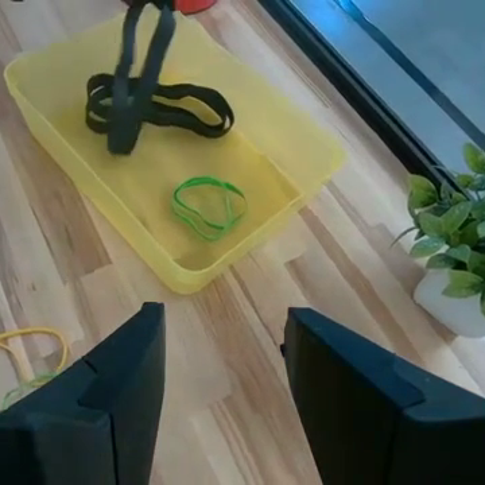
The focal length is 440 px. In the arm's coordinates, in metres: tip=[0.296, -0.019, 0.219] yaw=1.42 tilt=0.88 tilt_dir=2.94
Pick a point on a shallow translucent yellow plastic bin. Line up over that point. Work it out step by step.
Shallow translucent yellow plastic bin: pixel (278, 156)
Going straight down, the gripper lands at: (184, 431)
Offset right in the image ≈ 0.089 m
Offset up in the image ≈ 0.247 m
Image right, in the arm's axes = (cos(yaw), sin(yaw)) = (cos(1.42), sin(1.42)) = (0.150, 0.989)
Image up, in the arm's axes = (-sin(yaw), cos(yaw)) = (-0.989, 0.150)
Move = offset right · image right + offset up · image up = 0.089 · (0.150, 0.989) + 0.247 · (-0.989, 0.150) = (-0.231, 0.125) m
Target = tip + move = (0.296, -0.019) + (-0.231, 0.125) = (0.065, 0.106) m
Length of the move = √((-0.231)² + 0.125²) = 0.263 m
Lined up already (within 0.02 m)? 0.263 ≥ 0.02, so no
